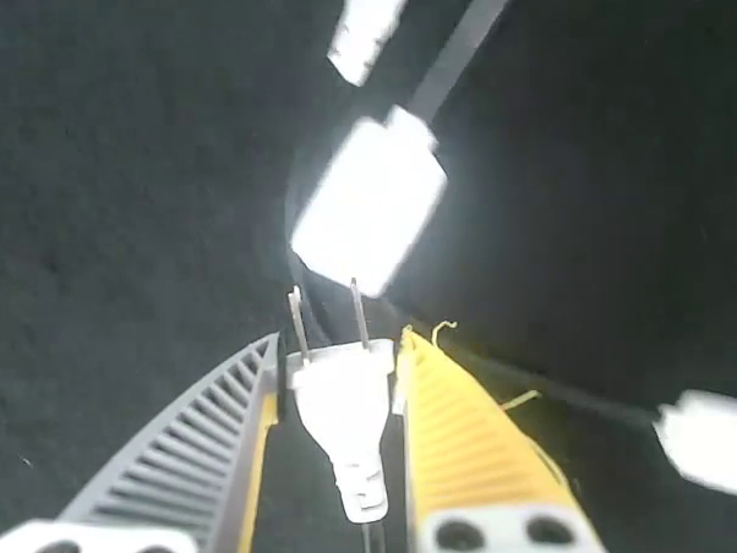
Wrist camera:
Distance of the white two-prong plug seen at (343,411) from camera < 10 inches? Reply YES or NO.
YES.
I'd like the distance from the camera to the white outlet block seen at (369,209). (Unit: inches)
Roughly 6.6 inches.
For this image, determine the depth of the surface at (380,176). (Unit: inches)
Roughly 6.4 inches.
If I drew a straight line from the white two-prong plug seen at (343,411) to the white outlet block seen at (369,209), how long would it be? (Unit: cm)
Roughly 6.1 centimeters.
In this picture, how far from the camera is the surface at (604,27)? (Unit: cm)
Roughly 16.9 centimeters.
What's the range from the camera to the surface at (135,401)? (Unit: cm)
Roughly 21.5 centimeters.
